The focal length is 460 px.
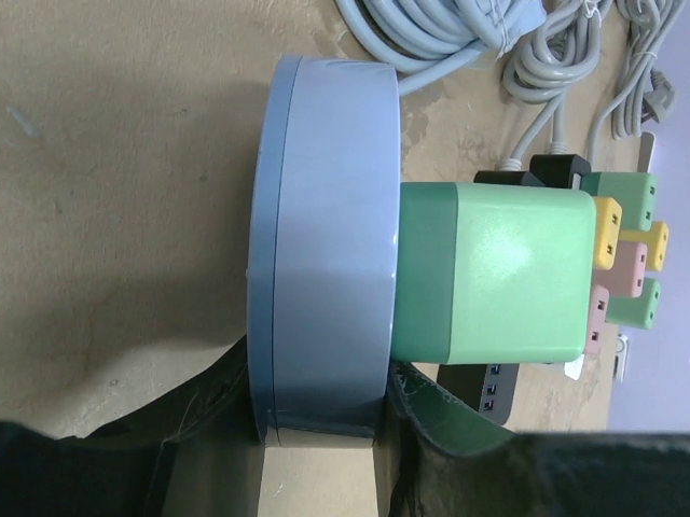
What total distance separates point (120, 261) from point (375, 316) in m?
0.092

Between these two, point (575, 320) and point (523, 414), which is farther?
point (523, 414)

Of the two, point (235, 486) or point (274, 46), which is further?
point (274, 46)

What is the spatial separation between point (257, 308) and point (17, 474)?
5.3cm

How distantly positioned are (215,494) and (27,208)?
0.095m

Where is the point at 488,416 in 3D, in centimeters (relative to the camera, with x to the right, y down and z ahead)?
(8.7, 9.5, 27.8)

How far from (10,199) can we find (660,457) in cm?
14.4

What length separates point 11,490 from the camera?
0.114 feet

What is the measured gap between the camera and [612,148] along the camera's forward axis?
0.517 m

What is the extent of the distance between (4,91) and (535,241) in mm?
134

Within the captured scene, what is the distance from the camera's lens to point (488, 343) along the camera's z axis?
0.101 m

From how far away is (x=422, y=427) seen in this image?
0.238ft

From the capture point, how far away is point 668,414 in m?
0.624

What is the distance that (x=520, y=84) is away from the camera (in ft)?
0.969

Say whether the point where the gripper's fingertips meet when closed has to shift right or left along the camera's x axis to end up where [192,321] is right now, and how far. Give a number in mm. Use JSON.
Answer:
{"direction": "left", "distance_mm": 46}

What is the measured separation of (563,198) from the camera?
101 mm

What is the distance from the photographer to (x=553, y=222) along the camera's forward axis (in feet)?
0.327

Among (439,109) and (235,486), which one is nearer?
(235,486)

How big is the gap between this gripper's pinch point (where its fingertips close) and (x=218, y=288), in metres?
0.046

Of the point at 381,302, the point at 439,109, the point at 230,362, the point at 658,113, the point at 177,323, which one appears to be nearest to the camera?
the point at 381,302

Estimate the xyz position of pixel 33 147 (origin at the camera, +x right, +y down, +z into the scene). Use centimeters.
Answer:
(-8.3, -3.0, 12.3)

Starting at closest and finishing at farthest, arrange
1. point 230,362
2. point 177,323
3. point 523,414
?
1. point 230,362
2. point 177,323
3. point 523,414

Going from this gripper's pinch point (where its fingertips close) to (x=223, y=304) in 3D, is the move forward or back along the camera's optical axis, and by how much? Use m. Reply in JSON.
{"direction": "forward", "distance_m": 0.023}

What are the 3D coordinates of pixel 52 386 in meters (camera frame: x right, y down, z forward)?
(-0.084, 0.037, 0.131)

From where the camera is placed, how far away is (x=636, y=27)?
49.9 centimetres

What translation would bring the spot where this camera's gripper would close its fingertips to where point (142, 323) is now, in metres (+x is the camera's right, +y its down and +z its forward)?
(-0.058, -0.005, 0.001)

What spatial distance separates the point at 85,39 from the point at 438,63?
0.150 m
